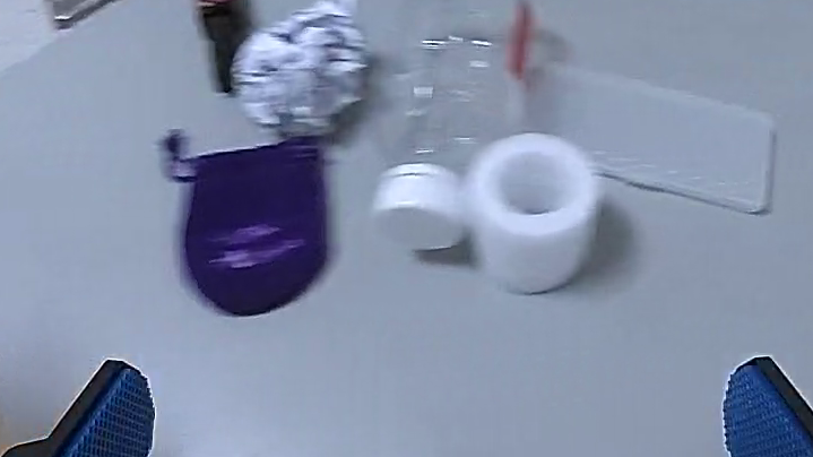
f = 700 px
> Which side edge of the image, left or right, would the white tape roll reach first if pushed sideways along the shortest route out?
right
> A mislabeled point sits on the white plastic wrapper although it was supposed to mark the white tape roll. Is the mistake an offset to the left or right?
left
